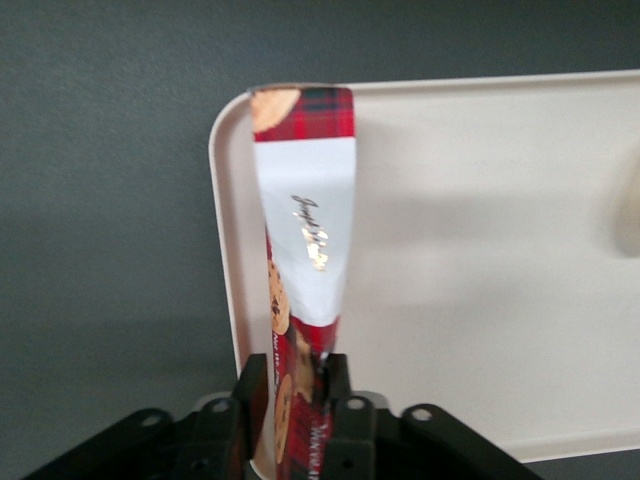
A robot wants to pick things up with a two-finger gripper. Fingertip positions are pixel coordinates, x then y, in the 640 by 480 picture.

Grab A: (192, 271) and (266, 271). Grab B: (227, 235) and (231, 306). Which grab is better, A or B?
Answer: A

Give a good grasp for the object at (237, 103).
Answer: [[201, 235], [248, 237]]

